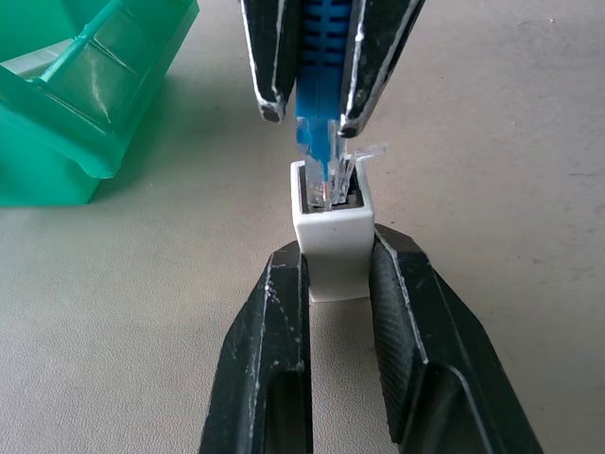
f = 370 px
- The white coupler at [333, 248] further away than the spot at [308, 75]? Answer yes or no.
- yes
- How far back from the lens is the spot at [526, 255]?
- Around 104 millimetres.
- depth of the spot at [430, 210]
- 117 millimetres from the camera.
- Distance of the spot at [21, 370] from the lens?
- The spot at [21, 370] sits about 98 millimetres away.
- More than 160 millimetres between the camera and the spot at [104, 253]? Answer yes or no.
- no
